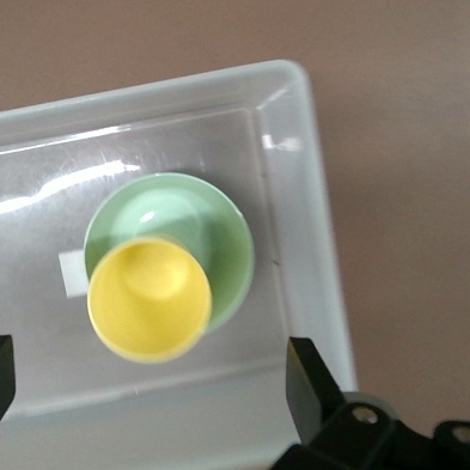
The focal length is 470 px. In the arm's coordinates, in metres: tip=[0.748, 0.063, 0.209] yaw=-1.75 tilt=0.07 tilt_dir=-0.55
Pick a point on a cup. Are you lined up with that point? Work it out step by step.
Cup: at (148, 300)
Where the gripper would land: (160, 266)
Offset right in the image: about -0.010 m
Offset up in the image: about -0.025 m
Image right, in the arm's axes = (cos(yaw), sin(yaw)) = (cos(-1.75), sin(-1.75)) = (-0.178, -0.984)
Image up, in the arm's axes = (-sin(yaw), cos(yaw)) = (0.984, -0.178)
Move = offset right * image right + offset up * image up = -0.010 * (-0.178, -0.984) + (-0.025) * (0.984, -0.178) = (-0.023, 0.014) m
Target = tip + move = (0.748, 0.063) + (-0.023, 0.014) = (0.725, 0.077) m
Length of the move = sqrt((-0.023)^2 + 0.014^2) = 0.027 m
Lined up (within 0.02 m)? 0.027 >= 0.02, so no
